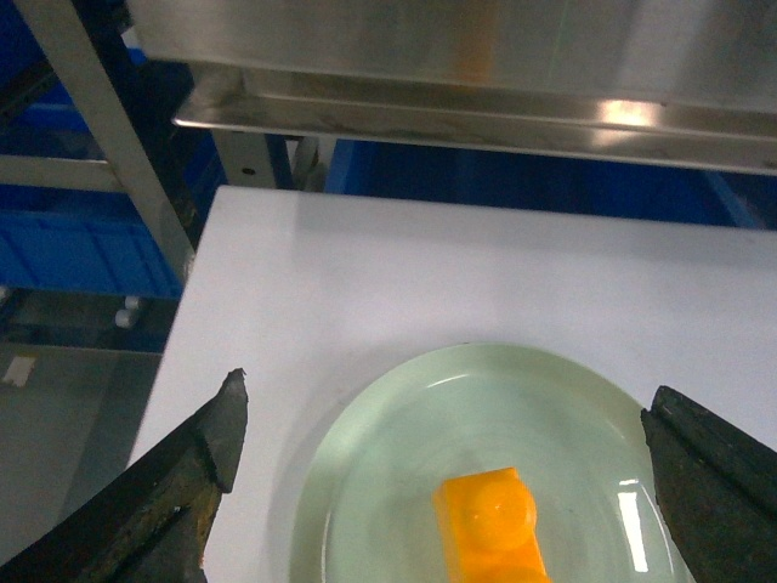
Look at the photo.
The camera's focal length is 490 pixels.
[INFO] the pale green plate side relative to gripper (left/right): right
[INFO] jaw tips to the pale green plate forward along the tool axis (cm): 10.7
